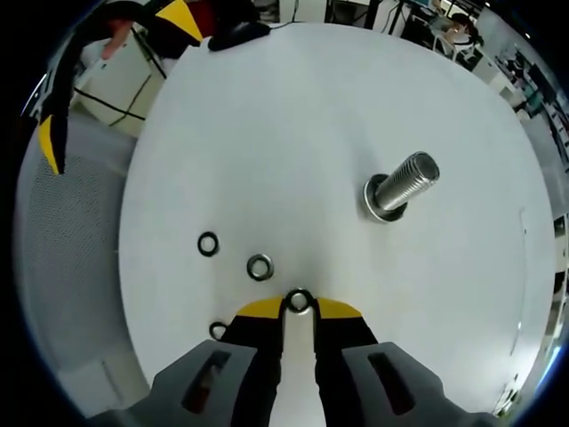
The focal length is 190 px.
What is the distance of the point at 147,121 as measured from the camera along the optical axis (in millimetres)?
167

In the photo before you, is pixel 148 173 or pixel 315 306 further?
pixel 148 173

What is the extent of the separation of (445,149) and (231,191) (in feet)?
0.751

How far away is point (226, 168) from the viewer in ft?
0.476

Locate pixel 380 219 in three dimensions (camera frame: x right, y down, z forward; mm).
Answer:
(60, 1, 118)

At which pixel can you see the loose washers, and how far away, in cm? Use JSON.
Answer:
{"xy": [209, 243], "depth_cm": 13.1}

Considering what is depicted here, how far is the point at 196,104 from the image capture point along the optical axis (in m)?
0.166

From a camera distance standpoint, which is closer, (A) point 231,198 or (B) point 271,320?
(B) point 271,320

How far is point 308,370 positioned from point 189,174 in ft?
0.613

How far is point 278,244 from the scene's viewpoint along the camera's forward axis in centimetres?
13.1

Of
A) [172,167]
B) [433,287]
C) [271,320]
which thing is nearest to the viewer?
[271,320]

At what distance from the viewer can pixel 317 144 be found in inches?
5.86

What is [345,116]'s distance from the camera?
0.157 meters

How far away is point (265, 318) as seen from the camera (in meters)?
0.078

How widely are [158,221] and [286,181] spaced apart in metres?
0.116

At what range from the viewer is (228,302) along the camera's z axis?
12.2 cm

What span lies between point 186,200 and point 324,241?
11.5 cm

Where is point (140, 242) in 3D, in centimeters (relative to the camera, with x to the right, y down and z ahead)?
(-13.9, 2.2, 13.2)
